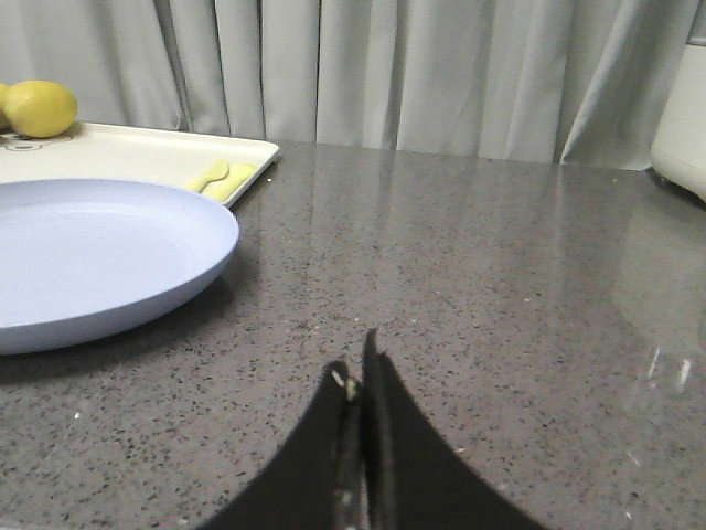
How far would my fingertips travel in a straight line to get to the pale lavender-blue plate at 94,260 (millimetres)?
Approximately 310 millimeters.
